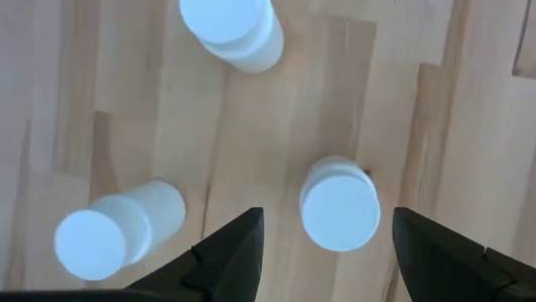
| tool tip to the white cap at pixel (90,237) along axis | 39 mm. |
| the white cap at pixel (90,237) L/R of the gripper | Left. |
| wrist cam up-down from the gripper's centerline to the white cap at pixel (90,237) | 30 mm down. |
